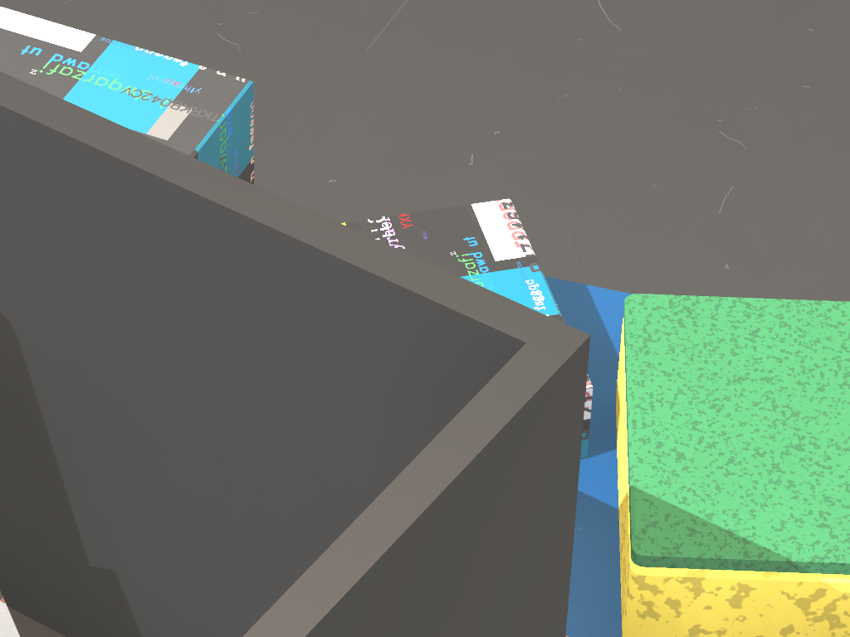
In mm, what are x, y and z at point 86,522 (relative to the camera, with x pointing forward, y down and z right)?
(847, 50, -83)

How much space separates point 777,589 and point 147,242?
197 mm

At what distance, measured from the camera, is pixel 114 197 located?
2.525ft

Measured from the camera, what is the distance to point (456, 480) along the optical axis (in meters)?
0.690

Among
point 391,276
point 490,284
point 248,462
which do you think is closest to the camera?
point 391,276

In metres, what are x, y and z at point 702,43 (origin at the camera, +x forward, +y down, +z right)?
(2.335, -0.186, 0.187)

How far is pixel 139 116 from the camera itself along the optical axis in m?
0.928

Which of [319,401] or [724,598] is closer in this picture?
[319,401]

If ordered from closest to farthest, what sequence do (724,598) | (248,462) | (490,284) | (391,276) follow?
(391,276)
(248,462)
(724,598)
(490,284)

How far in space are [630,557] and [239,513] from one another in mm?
113

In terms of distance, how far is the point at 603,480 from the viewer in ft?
3.063

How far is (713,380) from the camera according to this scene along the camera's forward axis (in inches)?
35.75

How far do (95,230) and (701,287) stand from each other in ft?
4.554

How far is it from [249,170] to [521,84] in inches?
52.97

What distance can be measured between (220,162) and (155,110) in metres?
0.023

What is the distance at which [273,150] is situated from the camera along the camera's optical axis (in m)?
2.235

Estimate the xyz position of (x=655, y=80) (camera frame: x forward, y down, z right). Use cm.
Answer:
(230.2, -15.8, 15.3)

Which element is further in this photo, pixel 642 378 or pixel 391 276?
pixel 642 378

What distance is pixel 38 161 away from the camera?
77.8cm

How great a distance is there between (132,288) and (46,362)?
4.5 cm

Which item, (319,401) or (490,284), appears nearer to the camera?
(319,401)

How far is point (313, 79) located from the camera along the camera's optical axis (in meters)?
2.293

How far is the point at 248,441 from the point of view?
79.2 centimetres
